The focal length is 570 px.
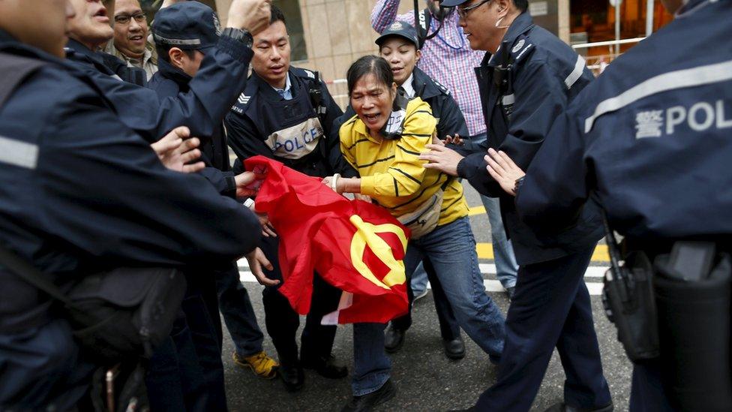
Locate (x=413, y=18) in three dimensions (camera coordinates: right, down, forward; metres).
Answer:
(0.33, -1.32, 3.99)

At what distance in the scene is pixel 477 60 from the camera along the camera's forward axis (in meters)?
4.07

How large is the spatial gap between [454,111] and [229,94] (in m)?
1.35

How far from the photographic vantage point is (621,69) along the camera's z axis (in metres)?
1.42

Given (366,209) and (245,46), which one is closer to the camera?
(245,46)

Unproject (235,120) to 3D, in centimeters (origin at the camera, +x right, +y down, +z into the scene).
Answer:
(-65, -43, 282)

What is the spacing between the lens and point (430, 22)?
3953 millimetres

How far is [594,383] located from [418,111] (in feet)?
4.80

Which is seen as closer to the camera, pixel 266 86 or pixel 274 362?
pixel 266 86

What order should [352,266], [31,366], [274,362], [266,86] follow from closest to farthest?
[31,366] → [352,266] → [266,86] → [274,362]

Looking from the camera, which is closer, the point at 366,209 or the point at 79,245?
the point at 79,245

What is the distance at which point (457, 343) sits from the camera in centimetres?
327

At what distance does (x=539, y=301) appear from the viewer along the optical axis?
2.27 m

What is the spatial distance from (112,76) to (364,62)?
45.2 inches

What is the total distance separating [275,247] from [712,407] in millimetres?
2019

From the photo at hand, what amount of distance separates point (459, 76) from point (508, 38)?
1.77 m

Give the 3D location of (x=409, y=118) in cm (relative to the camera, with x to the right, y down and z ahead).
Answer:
(20, -41, 267)

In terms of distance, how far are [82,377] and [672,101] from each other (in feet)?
5.27

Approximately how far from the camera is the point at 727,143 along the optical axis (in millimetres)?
1235

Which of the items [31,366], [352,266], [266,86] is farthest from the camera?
[266,86]

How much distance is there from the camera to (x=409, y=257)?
2.98 m

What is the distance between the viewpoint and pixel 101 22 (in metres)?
2.18

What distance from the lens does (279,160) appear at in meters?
2.91
